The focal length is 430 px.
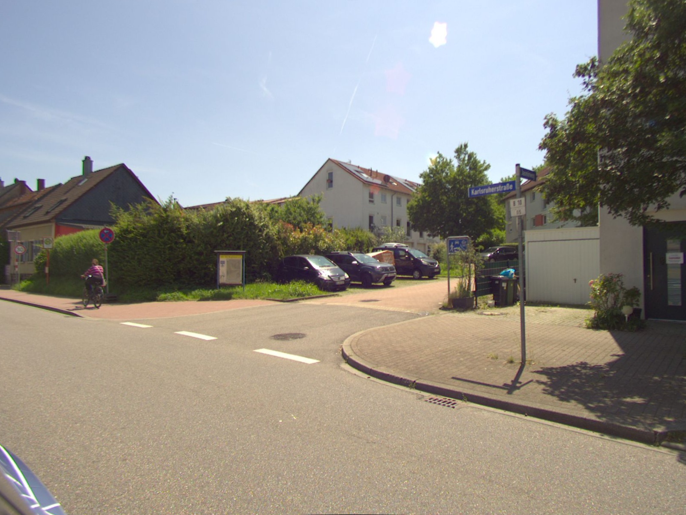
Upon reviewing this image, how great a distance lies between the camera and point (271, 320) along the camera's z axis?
11241 mm

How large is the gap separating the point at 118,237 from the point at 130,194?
775 inches

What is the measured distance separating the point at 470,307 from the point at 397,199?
42.5 m

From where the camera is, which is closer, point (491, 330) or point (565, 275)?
point (491, 330)

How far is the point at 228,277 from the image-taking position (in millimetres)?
17108

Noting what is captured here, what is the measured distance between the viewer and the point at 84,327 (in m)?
11.1

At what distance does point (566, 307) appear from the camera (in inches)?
493

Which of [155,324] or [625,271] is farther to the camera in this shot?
[155,324]

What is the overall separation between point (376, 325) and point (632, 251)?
5932 mm

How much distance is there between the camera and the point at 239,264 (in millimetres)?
17099

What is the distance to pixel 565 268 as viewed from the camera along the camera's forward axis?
13.6m

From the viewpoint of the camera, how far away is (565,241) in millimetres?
13611

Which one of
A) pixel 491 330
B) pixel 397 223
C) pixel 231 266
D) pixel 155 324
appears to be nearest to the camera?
pixel 491 330

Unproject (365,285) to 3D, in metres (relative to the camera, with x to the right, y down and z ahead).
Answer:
(1.08, 1.28, 20.39)

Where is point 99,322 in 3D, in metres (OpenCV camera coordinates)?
(-6.80, 1.78, 12.18)

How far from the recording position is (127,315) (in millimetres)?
13827

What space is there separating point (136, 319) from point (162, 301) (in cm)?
384

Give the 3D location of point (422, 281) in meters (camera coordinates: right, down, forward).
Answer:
(4.48, 1.28, 23.80)

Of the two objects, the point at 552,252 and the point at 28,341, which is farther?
the point at 552,252

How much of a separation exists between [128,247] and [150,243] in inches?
38.3

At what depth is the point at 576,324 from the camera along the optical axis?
358 inches

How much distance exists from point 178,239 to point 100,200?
20.0m

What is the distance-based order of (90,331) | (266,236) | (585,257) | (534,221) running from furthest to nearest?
1. (534,221)
2. (266,236)
3. (585,257)
4. (90,331)
